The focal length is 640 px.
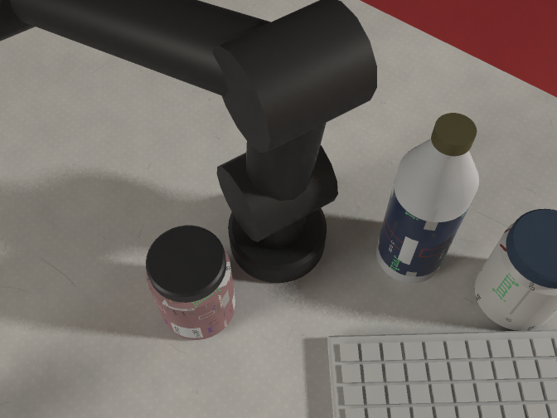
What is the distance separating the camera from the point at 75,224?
2.167 feet

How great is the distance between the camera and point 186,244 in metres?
0.53

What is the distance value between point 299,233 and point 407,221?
0.11 meters

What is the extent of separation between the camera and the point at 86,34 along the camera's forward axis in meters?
0.46

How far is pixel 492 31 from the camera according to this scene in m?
1.97

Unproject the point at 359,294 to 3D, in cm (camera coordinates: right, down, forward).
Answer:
(7.8, 8.3, 61.9)

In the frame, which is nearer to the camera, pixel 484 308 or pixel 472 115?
pixel 484 308

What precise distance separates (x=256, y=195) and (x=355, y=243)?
0.17m

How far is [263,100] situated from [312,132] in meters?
0.07

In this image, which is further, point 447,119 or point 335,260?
point 335,260

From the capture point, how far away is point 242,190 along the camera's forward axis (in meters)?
0.51

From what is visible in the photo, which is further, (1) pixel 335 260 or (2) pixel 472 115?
(2) pixel 472 115

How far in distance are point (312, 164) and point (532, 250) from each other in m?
0.19

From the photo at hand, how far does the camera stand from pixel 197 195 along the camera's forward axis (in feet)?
2.23

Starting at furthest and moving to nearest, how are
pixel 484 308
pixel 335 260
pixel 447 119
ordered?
1. pixel 335 260
2. pixel 484 308
3. pixel 447 119

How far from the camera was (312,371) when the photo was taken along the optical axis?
0.58 meters

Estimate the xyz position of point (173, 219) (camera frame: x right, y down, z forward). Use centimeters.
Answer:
(-11.0, 1.1, 66.3)

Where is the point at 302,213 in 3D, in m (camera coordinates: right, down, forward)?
(0.020, 0.004, 0.543)

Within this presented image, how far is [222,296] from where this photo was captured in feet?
1.77

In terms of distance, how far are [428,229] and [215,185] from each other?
0.25m

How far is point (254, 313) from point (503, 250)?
231 mm

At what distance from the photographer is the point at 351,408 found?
547 mm

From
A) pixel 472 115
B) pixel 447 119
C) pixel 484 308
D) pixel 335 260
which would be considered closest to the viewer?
pixel 447 119
